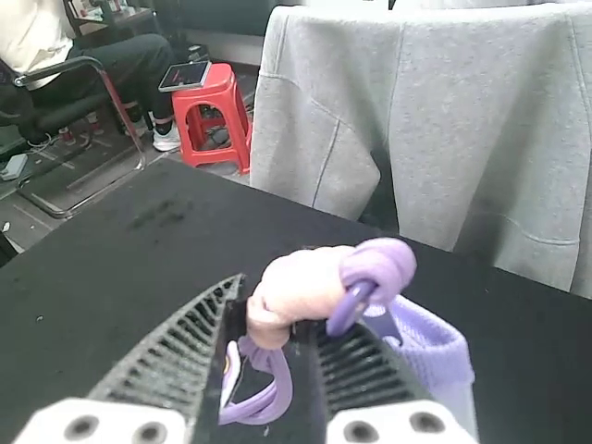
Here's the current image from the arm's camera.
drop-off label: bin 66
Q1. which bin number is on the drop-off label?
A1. the label says bin 66.

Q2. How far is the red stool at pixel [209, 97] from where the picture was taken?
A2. 1751 millimetres

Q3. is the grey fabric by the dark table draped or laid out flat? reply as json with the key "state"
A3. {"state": "draped"}

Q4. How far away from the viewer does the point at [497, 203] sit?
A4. 646 millimetres

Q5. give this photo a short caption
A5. robot gripper at work over a black table

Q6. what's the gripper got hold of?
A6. a soft pink and lavender item

